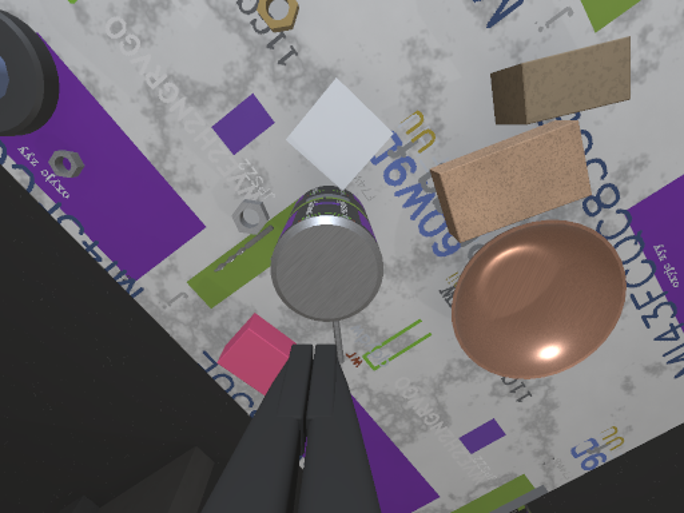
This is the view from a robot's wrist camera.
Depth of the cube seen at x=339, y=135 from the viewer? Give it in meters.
roughly 0.270 m
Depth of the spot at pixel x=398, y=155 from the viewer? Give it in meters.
roughly 0.326 m
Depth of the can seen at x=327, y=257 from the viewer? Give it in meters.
roughly 0.224 m
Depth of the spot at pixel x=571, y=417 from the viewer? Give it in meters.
roughly 0.415 m
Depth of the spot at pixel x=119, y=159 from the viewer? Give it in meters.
roughly 0.323 m
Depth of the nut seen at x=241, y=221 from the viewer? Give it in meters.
roughly 0.330 m
